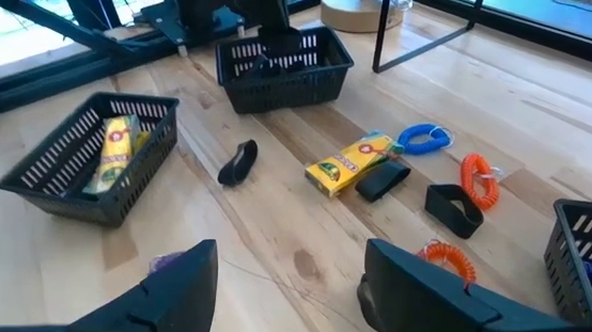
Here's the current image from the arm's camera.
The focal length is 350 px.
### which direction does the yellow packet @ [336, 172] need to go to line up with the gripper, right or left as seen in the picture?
Left

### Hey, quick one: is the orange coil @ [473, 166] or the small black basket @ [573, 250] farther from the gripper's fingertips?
The orange coil

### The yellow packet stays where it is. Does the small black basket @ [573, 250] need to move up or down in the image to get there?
Up

